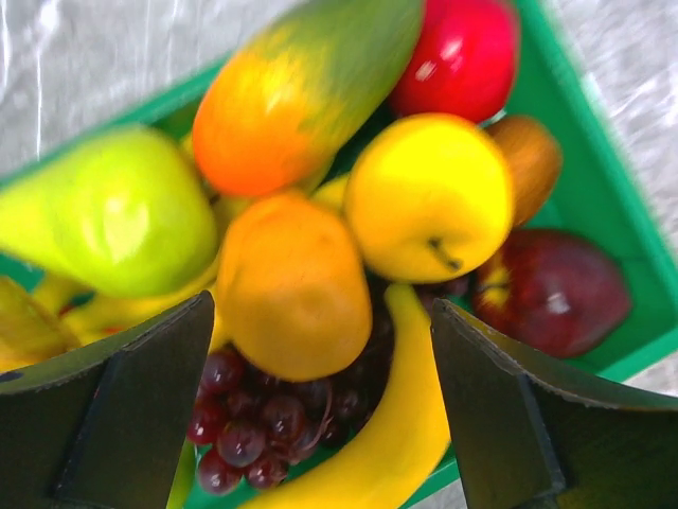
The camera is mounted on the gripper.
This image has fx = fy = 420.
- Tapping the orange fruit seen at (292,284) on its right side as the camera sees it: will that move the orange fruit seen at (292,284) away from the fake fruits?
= yes
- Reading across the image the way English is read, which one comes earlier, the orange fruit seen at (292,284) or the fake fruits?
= the orange fruit
